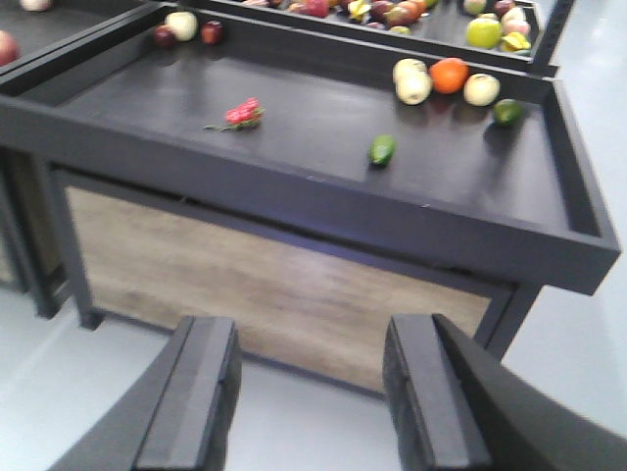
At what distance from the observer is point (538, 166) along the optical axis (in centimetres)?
104.7

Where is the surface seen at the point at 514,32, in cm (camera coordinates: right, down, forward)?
(65.4, -60.5, 158.3)

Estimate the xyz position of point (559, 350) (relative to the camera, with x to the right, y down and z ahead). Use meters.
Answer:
(0.768, 0.413, 1.519)

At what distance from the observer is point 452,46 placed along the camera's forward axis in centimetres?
140.0

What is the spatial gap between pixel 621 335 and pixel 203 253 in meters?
1.39

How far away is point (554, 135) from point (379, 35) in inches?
23.16

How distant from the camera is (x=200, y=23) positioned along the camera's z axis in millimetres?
1439

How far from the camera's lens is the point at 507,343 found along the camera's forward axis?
978mm

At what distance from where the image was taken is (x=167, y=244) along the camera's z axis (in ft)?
3.61

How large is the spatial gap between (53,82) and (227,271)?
0.55 m

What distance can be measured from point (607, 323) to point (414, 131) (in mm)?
1064

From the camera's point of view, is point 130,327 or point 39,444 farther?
point 130,327

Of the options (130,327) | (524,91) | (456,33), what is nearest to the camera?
(524,91)

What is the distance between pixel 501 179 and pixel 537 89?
1.506 ft

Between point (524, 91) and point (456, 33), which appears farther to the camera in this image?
point (456, 33)

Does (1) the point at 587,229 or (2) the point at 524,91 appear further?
(2) the point at 524,91

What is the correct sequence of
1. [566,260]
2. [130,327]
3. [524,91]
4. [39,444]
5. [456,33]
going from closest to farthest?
[566,260], [39,444], [524,91], [130,327], [456,33]

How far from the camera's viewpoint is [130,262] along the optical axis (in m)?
1.17

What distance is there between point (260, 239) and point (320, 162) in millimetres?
207

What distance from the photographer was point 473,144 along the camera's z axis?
109.5cm

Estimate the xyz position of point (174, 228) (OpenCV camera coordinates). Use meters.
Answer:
(-0.306, 0.021, 1.064)

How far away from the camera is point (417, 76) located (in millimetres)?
1202

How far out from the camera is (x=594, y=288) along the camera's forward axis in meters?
0.77
